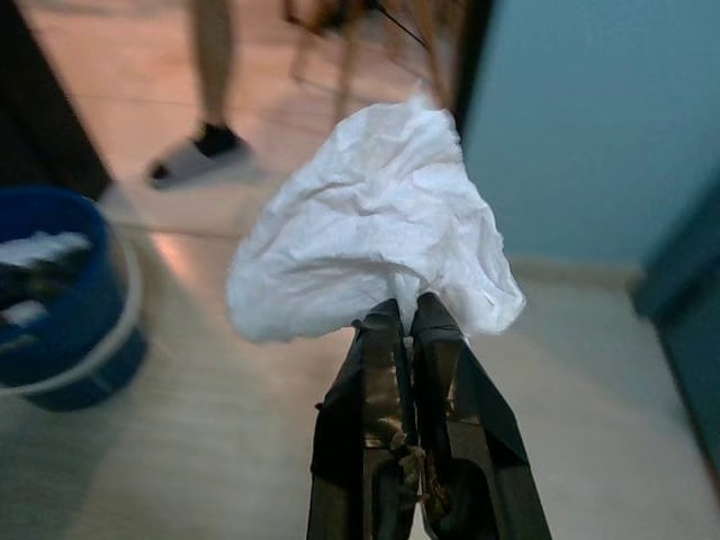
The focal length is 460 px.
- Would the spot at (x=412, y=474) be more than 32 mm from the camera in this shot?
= Yes.
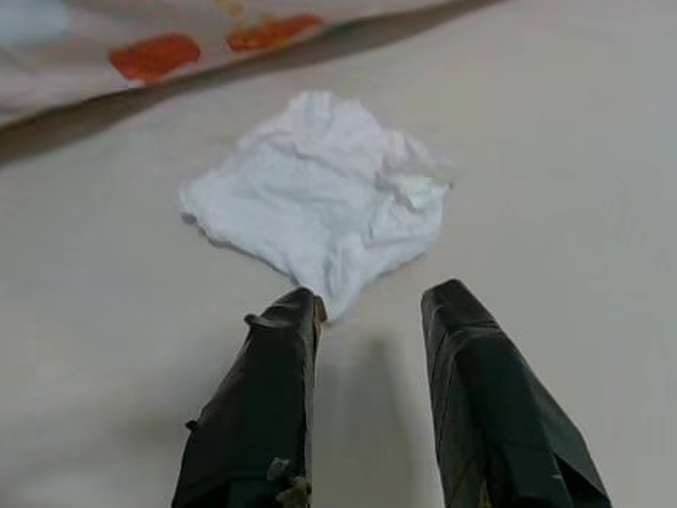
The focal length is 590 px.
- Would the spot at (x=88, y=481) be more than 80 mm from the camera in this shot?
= Yes.
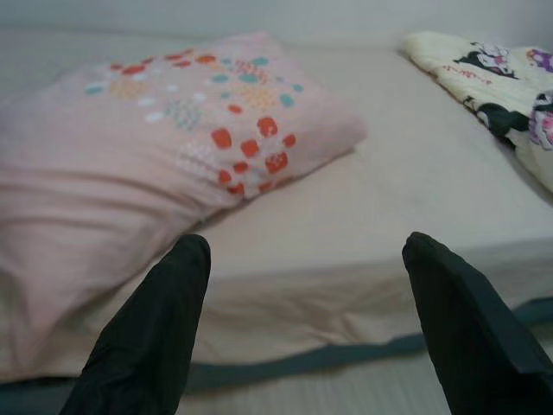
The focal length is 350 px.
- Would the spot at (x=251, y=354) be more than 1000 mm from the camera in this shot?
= No.
